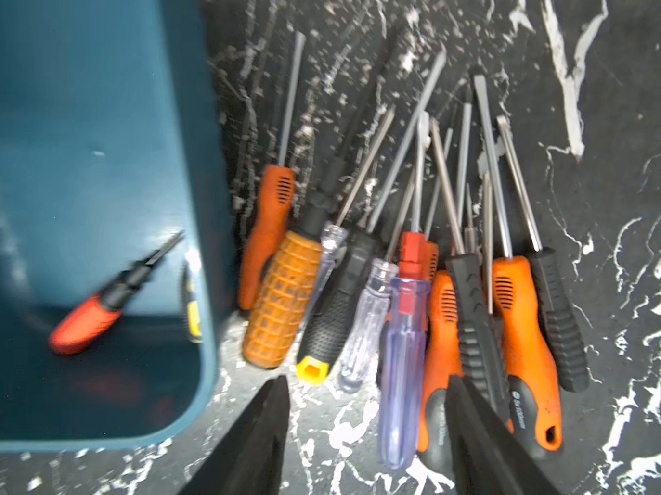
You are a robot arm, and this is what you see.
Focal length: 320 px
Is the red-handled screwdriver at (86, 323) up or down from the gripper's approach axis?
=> down
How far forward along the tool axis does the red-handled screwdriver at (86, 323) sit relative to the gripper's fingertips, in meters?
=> 0.079 meters
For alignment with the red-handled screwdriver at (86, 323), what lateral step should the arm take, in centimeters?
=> left by 16.8 centimeters
